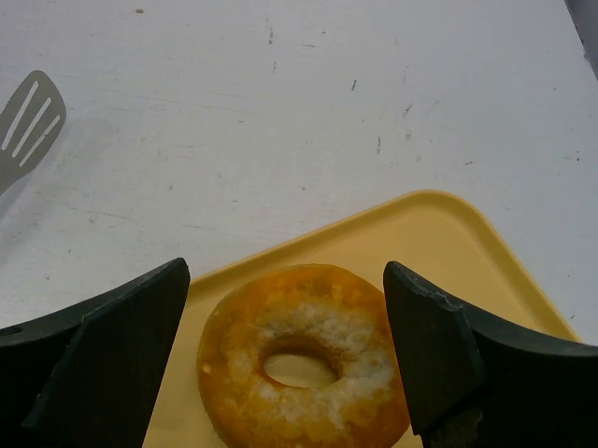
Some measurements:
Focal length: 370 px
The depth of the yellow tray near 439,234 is 22 centimeters.
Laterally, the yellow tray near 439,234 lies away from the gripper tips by 9 centimeters right.
